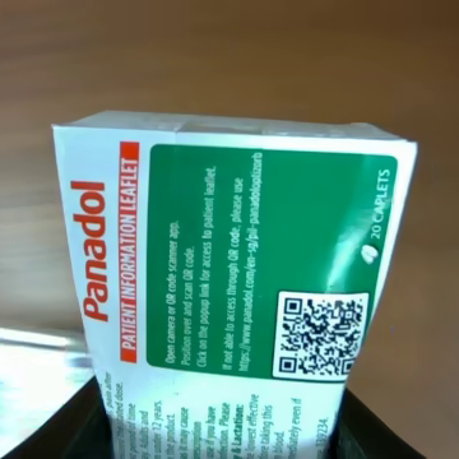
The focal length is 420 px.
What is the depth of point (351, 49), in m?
0.31
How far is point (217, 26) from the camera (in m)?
0.33
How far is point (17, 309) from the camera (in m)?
0.32
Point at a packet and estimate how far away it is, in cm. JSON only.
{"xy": [232, 212], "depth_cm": 5.7}
